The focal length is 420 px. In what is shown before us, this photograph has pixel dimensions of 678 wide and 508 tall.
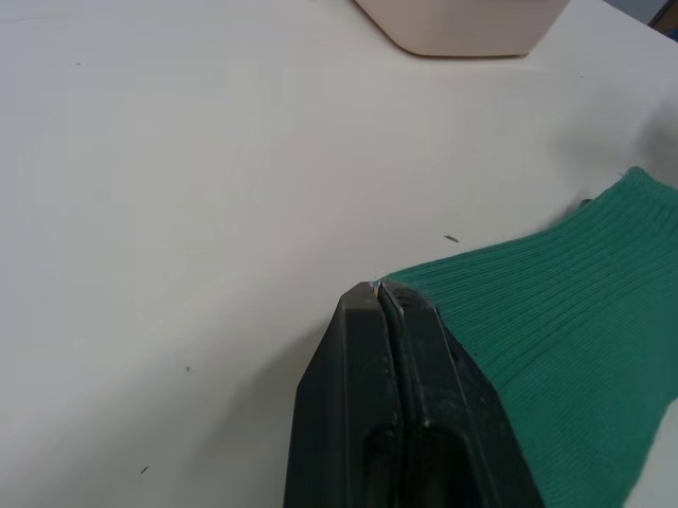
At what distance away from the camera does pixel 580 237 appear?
148 mm

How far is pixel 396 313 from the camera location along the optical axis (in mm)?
74

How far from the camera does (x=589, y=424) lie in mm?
112

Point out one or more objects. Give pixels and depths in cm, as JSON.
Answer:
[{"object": "ribbed green cloth", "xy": [560, 318], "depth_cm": 12.6}]

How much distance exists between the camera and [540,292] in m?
0.129

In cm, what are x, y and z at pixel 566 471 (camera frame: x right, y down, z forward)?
(5.7, 5.5, 10.3)

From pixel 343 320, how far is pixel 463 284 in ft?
0.197

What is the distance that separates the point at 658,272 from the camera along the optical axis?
0.149 meters

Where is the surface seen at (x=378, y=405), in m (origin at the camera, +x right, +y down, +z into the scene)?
(0.005, 0.021, 0.058)

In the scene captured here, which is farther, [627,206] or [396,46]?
[396,46]

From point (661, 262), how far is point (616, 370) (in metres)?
0.055

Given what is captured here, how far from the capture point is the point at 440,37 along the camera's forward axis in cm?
29.8

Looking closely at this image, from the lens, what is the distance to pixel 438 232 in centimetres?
19.9

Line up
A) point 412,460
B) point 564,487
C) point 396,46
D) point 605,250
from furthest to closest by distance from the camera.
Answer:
1. point 396,46
2. point 605,250
3. point 564,487
4. point 412,460

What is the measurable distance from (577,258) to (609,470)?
6.6 centimetres

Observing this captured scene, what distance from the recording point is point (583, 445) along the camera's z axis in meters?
0.109

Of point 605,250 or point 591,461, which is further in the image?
point 605,250

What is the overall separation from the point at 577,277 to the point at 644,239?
4.2cm
